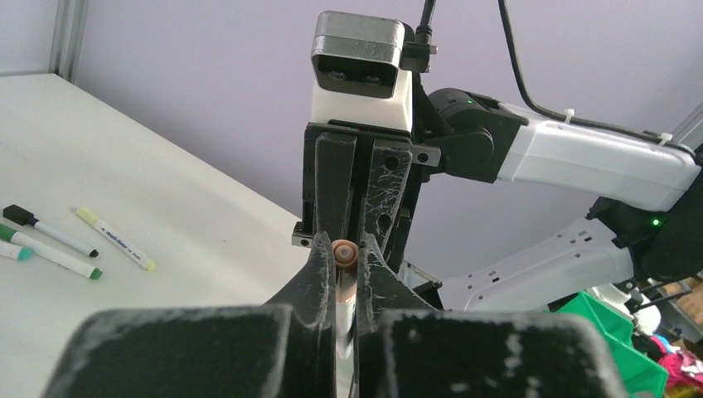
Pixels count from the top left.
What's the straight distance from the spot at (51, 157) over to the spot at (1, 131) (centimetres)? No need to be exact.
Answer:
approximately 7 centimetres
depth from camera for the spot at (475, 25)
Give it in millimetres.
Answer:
approximately 579 millimetres
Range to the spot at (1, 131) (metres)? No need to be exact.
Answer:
approximately 0.48 metres
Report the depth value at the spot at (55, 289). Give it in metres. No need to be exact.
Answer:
approximately 0.36 metres
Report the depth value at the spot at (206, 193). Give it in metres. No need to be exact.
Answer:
approximately 0.60 metres
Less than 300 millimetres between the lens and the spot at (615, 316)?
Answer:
no
